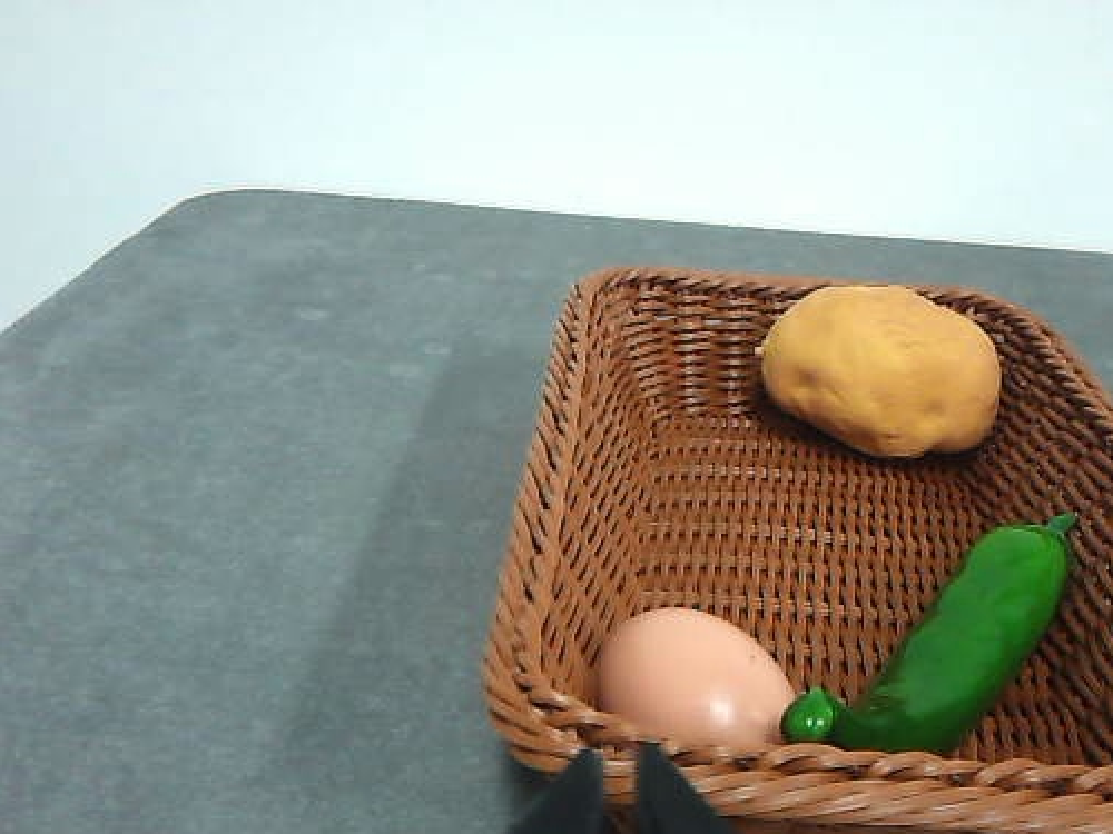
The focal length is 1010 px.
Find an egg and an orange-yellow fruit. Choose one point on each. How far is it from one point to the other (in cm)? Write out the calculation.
Egg: at (691, 677), depth ≈ 25.1 cm
Orange-yellow fruit: at (882, 370), depth ≈ 37.4 cm
Gap in the image plane ≈ 12.5 cm
Depth gap = 37.4 - 25.1 = 12.3 cm
Distance = √(gap in the image plane² + depth gap²) = √(12.5² + 12.3²) = 17.5 cm
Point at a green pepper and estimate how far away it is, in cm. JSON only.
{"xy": [958, 641], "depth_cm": 28.1}
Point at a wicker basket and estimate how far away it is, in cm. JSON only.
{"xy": [626, 403], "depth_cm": 40.7}
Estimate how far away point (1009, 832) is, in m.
0.198
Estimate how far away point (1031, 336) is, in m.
0.401
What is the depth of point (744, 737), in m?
0.244
